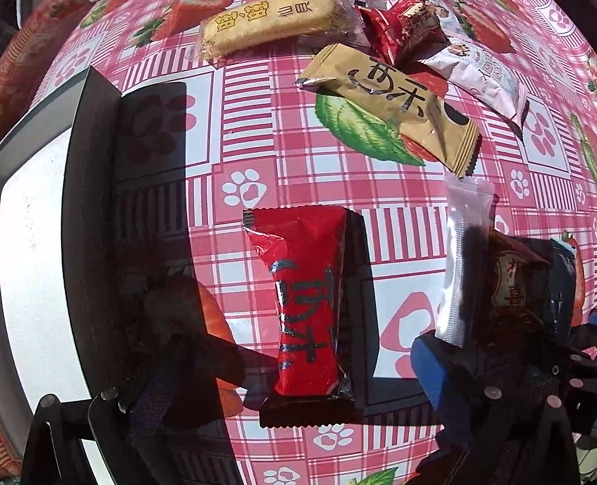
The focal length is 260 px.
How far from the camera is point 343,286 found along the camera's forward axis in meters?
0.096

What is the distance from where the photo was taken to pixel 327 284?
0.083m

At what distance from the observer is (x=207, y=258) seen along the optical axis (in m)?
0.097

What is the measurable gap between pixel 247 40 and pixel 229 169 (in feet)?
0.237

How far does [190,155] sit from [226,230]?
0.038 m

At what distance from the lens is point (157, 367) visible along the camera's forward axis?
70 millimetres

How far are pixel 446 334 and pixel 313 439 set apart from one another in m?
0.072

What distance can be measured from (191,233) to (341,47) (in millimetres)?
107

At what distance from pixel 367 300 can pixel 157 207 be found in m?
0.094

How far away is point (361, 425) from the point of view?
0.089 meters

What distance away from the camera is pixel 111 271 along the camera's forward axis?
0.315ft

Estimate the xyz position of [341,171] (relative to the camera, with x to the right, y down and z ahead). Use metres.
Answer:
(0.017, -0.028, 0.100)

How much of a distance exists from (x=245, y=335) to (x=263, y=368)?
1.5cm

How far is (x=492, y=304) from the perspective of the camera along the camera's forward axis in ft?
0.280

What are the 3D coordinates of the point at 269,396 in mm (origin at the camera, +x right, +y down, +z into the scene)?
(-12, 60, 90)

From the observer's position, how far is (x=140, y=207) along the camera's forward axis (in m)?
0.099

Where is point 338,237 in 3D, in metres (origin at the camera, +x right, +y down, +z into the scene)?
(0.013, -0.002, 0.085)

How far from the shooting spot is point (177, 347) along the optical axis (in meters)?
0.082
